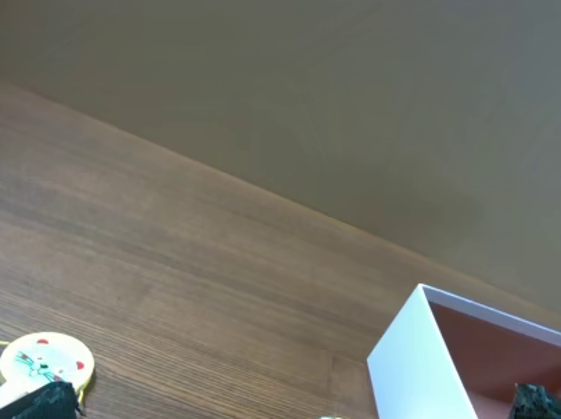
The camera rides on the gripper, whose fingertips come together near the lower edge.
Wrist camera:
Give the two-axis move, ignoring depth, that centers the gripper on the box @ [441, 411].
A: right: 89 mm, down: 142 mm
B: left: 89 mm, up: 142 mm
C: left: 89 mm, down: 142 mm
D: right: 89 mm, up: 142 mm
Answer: A
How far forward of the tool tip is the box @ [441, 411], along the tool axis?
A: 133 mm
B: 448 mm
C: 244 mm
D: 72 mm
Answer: A
